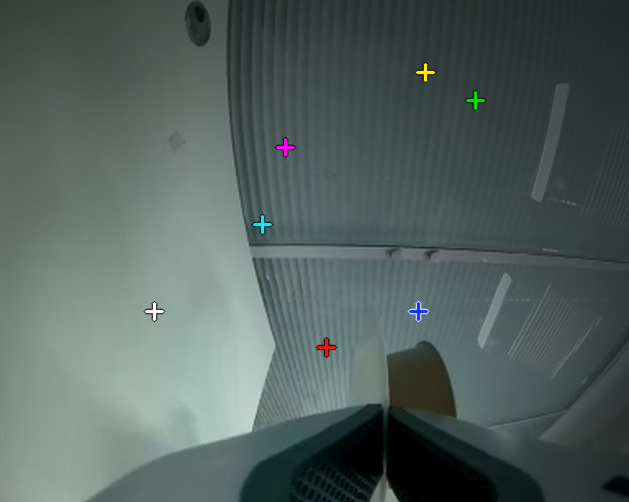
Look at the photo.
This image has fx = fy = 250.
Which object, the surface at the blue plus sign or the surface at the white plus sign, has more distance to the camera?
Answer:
The surface at the blue plus sign.
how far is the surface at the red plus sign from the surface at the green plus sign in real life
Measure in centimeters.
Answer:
~78.7 centimeters.
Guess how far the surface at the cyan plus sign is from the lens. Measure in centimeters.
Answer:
~62.1 centimeters.
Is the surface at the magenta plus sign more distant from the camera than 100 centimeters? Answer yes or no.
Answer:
No.
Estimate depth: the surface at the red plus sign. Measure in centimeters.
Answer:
~77.2 centimeters.
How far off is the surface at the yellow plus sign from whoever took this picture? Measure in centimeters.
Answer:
~41.4 centimeters.
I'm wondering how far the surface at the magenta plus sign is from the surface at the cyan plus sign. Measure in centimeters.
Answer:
~18.7 centimeters.
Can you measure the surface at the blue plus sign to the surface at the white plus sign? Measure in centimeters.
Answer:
~63.3 centimeters.
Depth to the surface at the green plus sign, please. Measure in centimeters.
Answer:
~41.2 centimeters.
